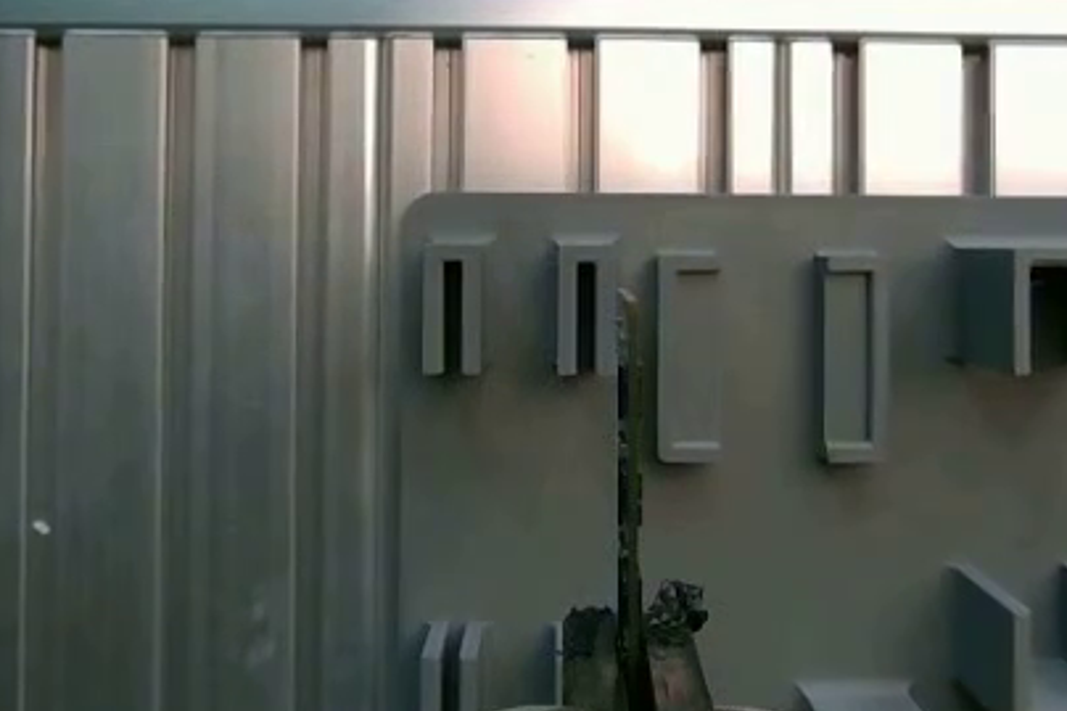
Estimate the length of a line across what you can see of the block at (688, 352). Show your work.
Physical size ≈ 6.0 cm
Opposite edges: (688, 249), (688, 463)
Apparent size = 463 - 249 = 214 px
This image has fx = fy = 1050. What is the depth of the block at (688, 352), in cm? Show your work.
Distance from the camera = focal length · physical size / apparent size = 1050 · 6.0 / 214 = 29.4 cm
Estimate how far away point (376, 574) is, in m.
0.306
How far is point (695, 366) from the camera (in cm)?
29.6
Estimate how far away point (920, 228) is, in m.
0.305
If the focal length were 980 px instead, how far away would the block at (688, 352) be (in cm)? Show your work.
Distance from the camera = focal length · physical size / apparent size = 980 · 6.0 / 214 = 27.5 cm
